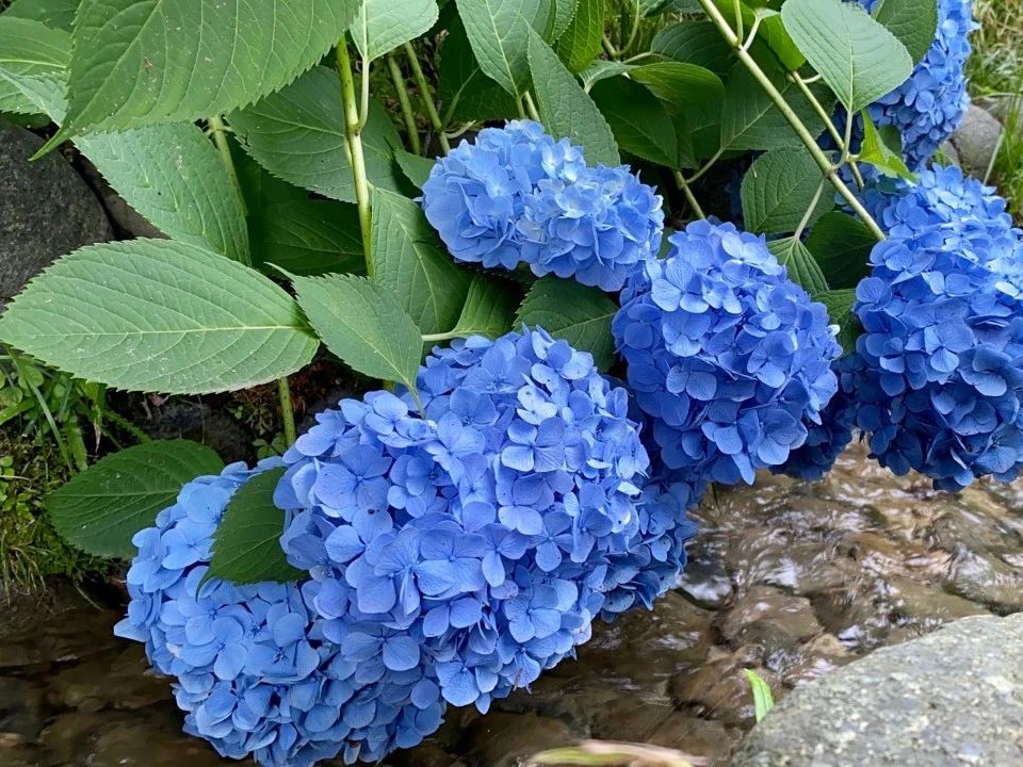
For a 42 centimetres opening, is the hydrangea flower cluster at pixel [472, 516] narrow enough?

yes

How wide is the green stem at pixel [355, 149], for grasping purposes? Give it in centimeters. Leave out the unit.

0.8

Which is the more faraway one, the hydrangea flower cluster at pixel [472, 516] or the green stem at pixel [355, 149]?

green stem

